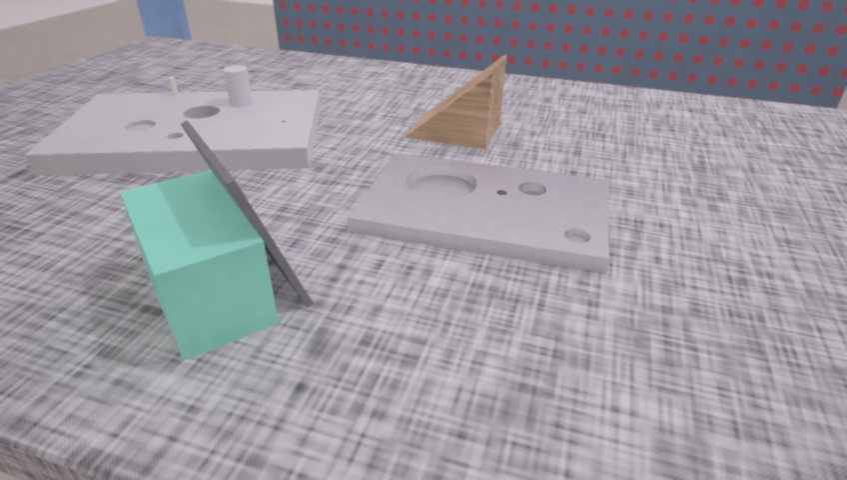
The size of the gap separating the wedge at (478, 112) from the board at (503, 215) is 4.7 centimetres.
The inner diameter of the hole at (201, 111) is 3.0 centimetres.
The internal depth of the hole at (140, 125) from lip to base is 0.4 centimetres.
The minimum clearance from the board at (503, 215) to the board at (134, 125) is 6.2 centimetres.
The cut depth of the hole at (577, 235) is 0.4 centimetres.
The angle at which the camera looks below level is 34°.
